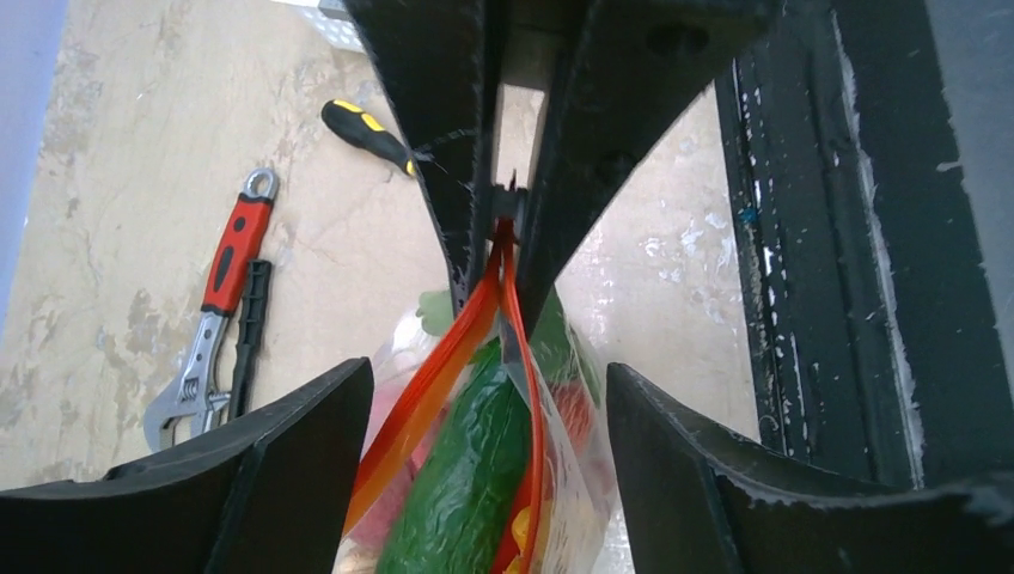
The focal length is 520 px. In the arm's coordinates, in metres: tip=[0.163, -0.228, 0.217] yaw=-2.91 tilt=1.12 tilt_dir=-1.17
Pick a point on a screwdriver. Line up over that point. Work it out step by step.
Screwdriver: pixel (349, 122)
Spot straight below the gripper: (603, 400)
Offset right in the picture ≈ -0.189 m
Offset up in the picture ≈ 0.219 m
Picture right, in the arm's axes = (cos(yaw), sin(yaw)) = (cos(-2.91), sin(-2.91)) = (-0.973, -0.230)
Picture up, in the arm's axes = (-sin(yaw), cos(yaw)) = (0.230, -0.973)
Move = offset right · picture right + offset up · picture up = -0.189 · (-0.973, -0.230) + 0.219 · (0.230, -0.973) = (0.234, -0.170) m
Target = tip + move = (0.163, -0.228) + (0.234, -0.170) = (0.397, -0.398) m
Length of the move = √(0.234² + (-0.170)²) = 0.289 m
Already lined up (within 0.02 m)? 0.289 ≥ 0.02, so no
